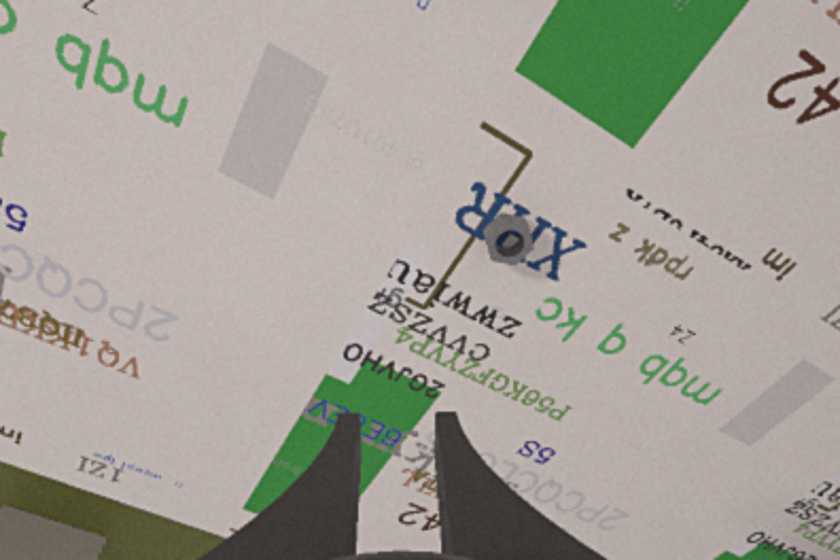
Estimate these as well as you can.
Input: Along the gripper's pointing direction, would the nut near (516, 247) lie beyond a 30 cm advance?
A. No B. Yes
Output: A.
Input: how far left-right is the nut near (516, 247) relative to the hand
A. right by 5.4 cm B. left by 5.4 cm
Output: A.
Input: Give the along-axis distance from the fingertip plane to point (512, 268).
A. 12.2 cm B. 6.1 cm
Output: A.
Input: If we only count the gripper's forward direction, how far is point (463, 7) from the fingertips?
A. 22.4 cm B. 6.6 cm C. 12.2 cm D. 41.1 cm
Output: C.
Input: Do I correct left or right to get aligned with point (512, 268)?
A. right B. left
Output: A.
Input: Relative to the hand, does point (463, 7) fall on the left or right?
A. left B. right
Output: B.
